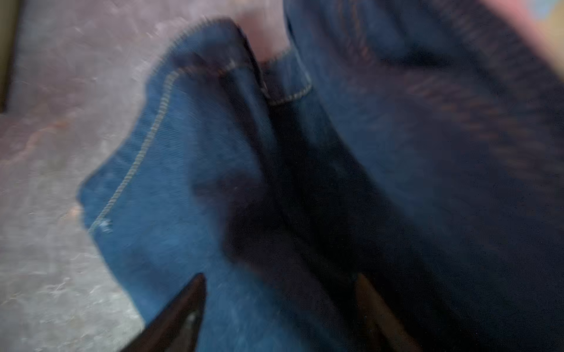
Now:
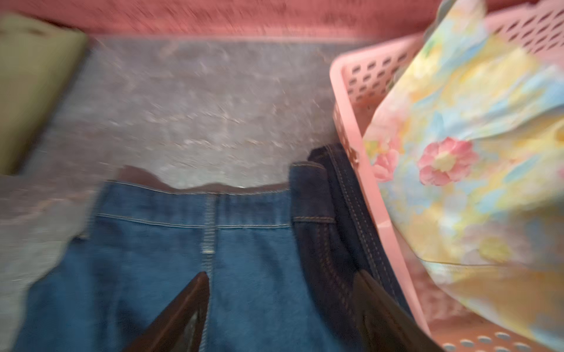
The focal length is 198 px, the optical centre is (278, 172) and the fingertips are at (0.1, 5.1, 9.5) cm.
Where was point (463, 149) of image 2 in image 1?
out of view
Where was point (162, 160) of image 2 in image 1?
[134, 58]
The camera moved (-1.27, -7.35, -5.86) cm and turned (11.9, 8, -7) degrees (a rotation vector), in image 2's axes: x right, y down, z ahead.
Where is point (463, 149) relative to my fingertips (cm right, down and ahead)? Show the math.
Match in image 1: out of view, so can't triangulate
Estimated depth ≈ 19.1 cm
Right of the camera ≈ 17.9 cm
Down from the camera ≈ -2.0 cm
Offset = (right, down, depth) - fingertips = (17.9, -2.0, 19.1) - (0.1, 5.1, 9.5) = (17.8, -7.1, 9.6) cm
If I closed now, would that point be between the fingertips? no
